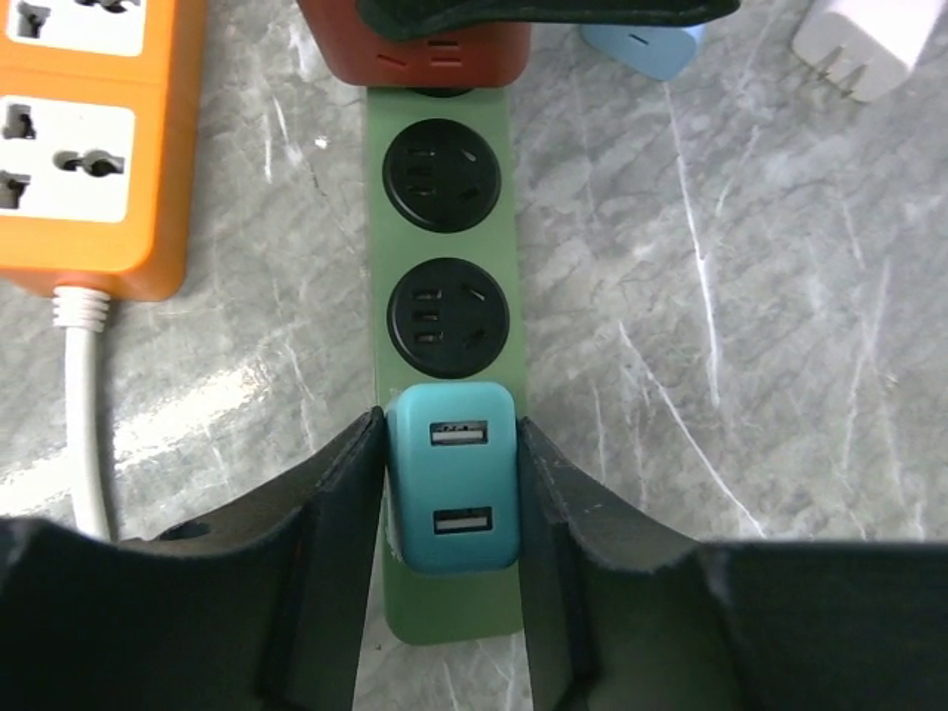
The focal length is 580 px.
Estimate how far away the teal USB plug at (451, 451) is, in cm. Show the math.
Real size: about 4.2 cm
Edge pixels: (450, 382), (454, 573)
Apparent size = sqrt((454 - 450)^2 + (573 - 382)^2) = 191 px
Distance from the camera = focal length * real size / apparent size = 580 * 4.2 / 191 = 12.8 cm
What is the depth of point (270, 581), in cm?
6.6
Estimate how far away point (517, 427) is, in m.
0.137
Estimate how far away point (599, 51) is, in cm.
23.2
